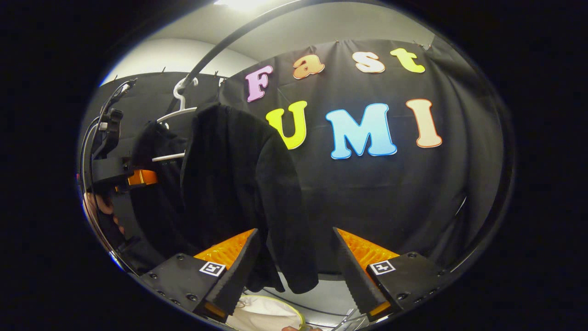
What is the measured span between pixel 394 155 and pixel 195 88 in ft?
5.075

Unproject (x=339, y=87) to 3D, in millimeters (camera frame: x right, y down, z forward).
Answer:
(249, -521, 682)

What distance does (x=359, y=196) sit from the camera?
0.702m

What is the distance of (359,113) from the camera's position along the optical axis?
2.150 ft

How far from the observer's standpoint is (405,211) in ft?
1.944

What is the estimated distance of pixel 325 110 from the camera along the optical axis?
2.431ft

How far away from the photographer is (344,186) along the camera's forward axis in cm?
73.5

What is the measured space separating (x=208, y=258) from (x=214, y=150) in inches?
7.52

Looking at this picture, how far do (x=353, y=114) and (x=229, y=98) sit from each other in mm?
1024

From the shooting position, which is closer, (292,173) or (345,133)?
(292,173)

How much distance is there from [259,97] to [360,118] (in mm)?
721

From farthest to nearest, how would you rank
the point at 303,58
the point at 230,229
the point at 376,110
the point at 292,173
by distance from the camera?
the point at 303,58, the point at 376,110, the point at 292,173, the point at 230,229

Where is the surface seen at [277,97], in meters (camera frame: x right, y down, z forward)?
(-0.123, -0.544, 0.875)

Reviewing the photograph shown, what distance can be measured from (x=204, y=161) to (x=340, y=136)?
0.666m

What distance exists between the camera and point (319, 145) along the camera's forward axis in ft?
2.544

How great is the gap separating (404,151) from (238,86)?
1322 mm

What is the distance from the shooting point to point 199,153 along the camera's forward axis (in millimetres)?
190

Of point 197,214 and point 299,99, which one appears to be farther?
point 299,99

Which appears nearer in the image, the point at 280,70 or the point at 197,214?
the point at 197,214

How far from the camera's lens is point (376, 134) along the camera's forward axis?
0.628 metres

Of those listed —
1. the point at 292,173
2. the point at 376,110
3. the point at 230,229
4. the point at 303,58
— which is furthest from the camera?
the point at 303,58

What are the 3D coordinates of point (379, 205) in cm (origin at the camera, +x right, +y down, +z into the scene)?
(44.0, 21.5, 65.6)

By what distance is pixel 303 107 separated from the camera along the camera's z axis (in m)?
0.793
